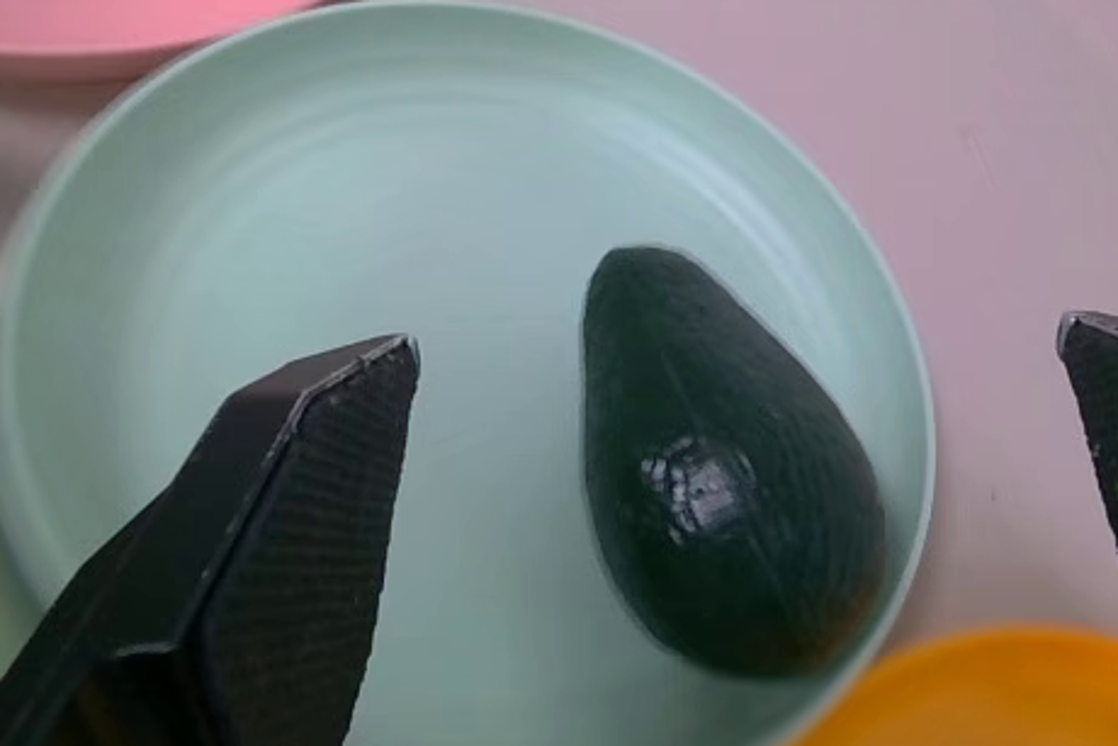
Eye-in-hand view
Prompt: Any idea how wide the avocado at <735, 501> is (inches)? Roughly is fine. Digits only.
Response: 2

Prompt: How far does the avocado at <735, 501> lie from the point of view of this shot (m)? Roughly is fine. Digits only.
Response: 0.17

